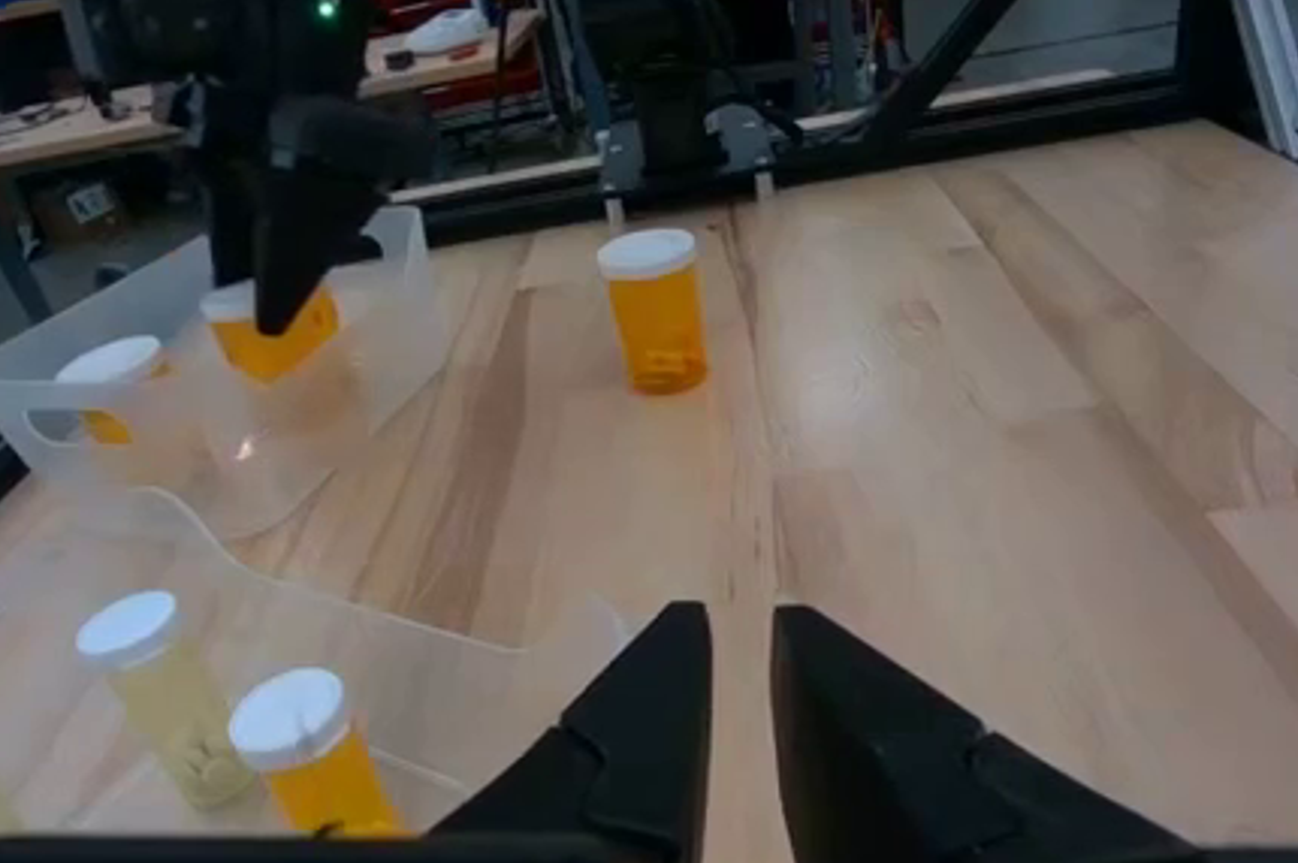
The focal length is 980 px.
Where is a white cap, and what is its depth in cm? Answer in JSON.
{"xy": [291, 719], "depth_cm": 22.0}
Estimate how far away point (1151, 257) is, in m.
0.502
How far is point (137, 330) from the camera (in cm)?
49.4
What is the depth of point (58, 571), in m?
0.420
